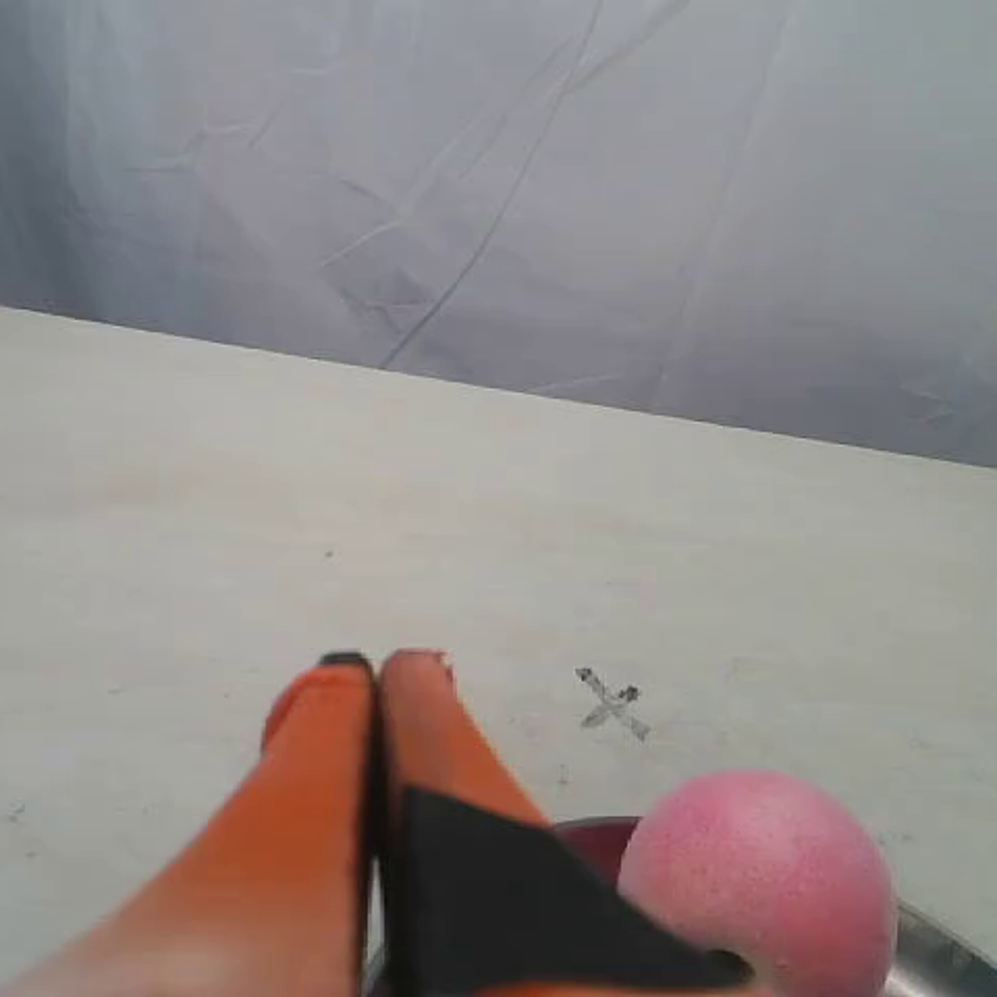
Right now, the apple is 212 millimetres from the gripper tips.
